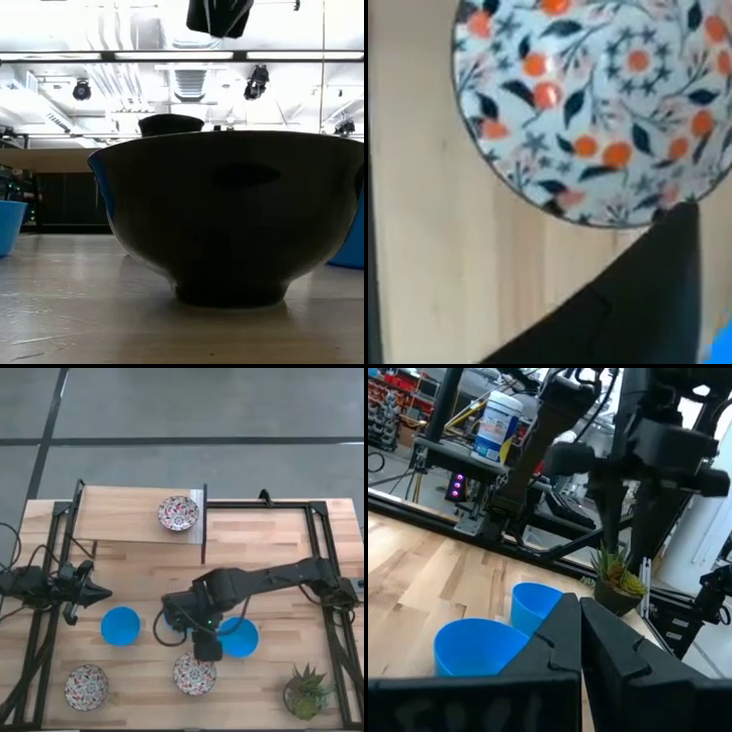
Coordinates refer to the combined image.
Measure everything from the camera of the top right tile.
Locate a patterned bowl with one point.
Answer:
[606,62]

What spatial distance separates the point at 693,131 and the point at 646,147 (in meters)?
0.020

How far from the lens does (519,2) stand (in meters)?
0.255

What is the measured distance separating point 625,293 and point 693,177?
177mm

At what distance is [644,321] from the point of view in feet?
0.223

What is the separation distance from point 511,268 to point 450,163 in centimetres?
6.1

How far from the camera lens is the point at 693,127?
0.249 m

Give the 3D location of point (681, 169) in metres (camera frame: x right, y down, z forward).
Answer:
(0.051, -0.005, 0.249)

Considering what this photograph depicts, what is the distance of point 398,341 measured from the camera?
0.396m

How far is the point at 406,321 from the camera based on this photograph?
39.0 centimetres

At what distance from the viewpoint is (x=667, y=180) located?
0.251 meters

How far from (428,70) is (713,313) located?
0.597 feet

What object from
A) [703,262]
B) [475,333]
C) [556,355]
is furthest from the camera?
[475,333]

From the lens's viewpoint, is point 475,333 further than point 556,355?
Yes

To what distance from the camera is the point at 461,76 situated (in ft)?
0.870

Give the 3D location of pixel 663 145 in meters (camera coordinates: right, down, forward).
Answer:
(0.045, -0.014, 0.255)

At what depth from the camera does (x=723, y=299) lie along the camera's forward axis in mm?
301
